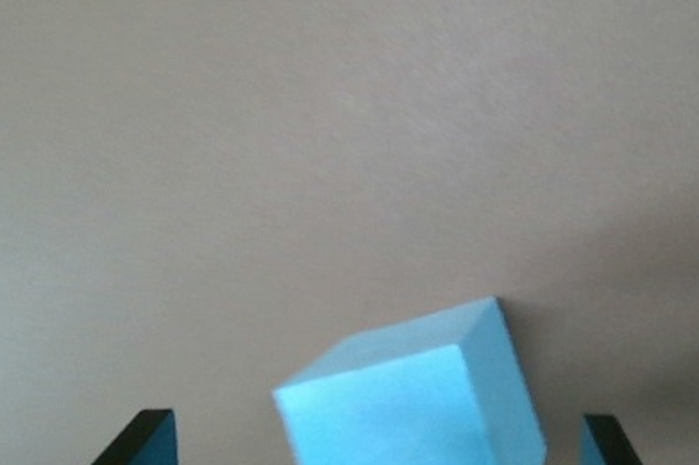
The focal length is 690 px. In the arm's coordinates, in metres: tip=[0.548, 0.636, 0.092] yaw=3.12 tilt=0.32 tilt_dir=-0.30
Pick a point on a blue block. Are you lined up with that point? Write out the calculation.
Blue block: at (415, 437)
Spot straight below the gripper: (424, 386)
Gap right in the picture ≈ -0.003 m
Gap up in the picture ≈ -0.014 m
Picture right, in the arm's axes = (cos(yaw), sin(yaw)) = (cos(3.12), sin(3.12)) = (-1.000, 0.022)
Picture up, in the arm's axes = (-sin(yaw), cos(yaw)) = (-0.022, -1.000)
Move = gap right * picture right + gap up * picture up = -0.003 * (-1.000, 0.022) + (-0.014) * (-0.022, -1.000) = (0.003, 0.014) m
Target = tip + move = (0.548, 0.636) + (0.003, 0.014) = (0.551, 0.650) m
Distance to move = sqrt(0.003^2 + 0.014^2) = 0.014 m
Lined up (within 0.02 m)? 0.014 < 0.02, so yes
